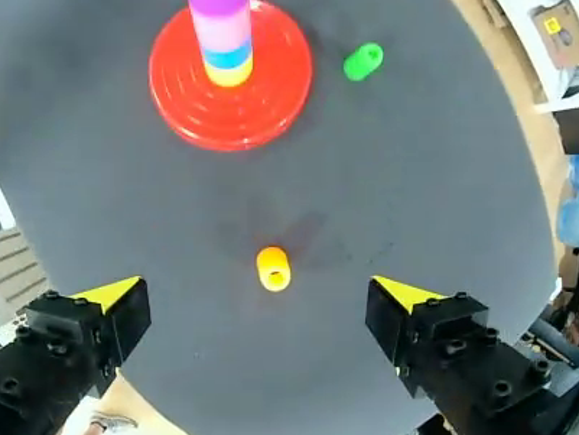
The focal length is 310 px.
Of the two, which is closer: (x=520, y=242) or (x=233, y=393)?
(x=233, y=393)

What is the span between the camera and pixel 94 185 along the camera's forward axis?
0.289 meters

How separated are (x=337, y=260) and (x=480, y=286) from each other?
9.52 inches

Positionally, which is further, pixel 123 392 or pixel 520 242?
pixel 123 392

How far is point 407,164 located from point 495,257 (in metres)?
0.220

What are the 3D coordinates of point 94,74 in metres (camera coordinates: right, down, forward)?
(-0.221, -0.156, 0.266)

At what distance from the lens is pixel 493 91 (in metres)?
0.342

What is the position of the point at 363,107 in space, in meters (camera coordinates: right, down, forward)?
(0.084, -0.120, 0.319)

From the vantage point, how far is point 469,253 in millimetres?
372

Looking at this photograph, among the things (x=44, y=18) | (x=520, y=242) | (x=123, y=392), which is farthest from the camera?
(x=123, y=392)

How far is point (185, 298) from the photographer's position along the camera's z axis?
32.4 cm

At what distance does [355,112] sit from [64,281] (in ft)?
1.332

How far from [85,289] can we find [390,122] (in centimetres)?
41.4

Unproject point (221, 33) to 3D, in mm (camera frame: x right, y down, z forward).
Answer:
(-40, -109, 156)

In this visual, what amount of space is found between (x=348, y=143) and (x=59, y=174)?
13.22 inches

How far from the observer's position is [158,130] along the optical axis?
290 millimetres

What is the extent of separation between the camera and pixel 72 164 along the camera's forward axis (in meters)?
0.280

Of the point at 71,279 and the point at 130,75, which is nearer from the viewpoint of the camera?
the point at 130,75

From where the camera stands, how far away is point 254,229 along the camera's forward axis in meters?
0.322

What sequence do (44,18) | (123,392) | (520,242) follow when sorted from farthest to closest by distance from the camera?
(123,392)
(520,242)
(44,18)

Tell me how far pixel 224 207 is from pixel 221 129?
0.267ft

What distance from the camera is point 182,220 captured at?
310 mm

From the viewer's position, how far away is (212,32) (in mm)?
153
